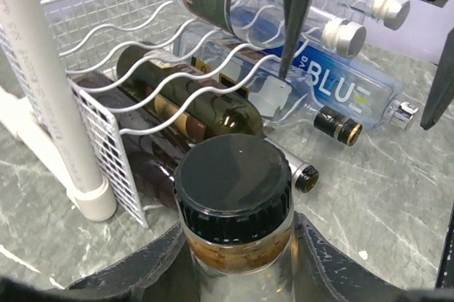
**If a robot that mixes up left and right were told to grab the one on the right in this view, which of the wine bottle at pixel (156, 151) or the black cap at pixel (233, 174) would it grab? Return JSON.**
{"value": "the wine bottle"}

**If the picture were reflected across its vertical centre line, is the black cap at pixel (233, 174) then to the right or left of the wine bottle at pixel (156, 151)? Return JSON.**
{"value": "left"}

